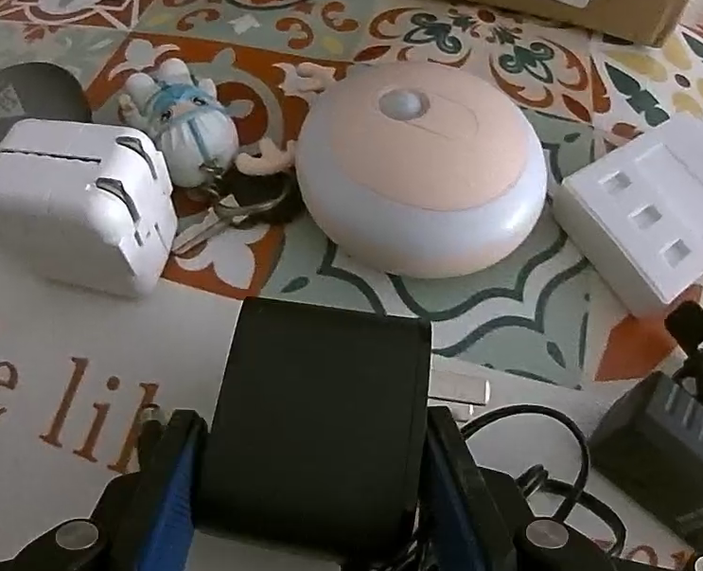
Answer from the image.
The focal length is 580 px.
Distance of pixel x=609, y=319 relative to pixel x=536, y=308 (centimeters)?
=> 2.4 cm or so.
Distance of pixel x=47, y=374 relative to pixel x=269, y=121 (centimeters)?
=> 10.8 cm or so.
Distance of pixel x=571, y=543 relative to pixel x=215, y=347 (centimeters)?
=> 10.7 cm or so.
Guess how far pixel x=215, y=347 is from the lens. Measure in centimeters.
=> That's 15.3 cm.
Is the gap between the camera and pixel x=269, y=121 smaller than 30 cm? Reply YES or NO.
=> YES
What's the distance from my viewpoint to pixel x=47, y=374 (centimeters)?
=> Depth: 14.6 cm.
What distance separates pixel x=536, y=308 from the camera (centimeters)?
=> 16.3 cm from the camera.
